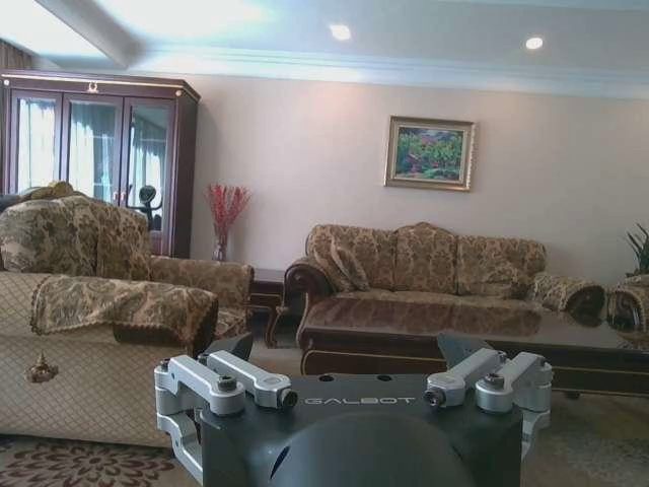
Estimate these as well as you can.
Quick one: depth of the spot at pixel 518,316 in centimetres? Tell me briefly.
Roughly 226 cm.
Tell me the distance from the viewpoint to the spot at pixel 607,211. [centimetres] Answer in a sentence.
The spot at pixel 607,211 sits about 368 cm away.
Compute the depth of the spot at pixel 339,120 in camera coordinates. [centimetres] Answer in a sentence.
Its depth is about 372 cm.
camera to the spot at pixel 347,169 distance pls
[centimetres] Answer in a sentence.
I'd estimate 373 cm.
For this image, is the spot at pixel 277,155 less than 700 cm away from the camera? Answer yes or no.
yes
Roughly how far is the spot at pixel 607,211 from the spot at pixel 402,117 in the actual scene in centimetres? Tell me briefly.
Around 210 cm, point to point.
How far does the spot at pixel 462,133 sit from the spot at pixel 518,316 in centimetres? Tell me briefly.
203 cm
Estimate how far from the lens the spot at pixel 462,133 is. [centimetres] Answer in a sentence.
It's roughly 368 cm from the lens.
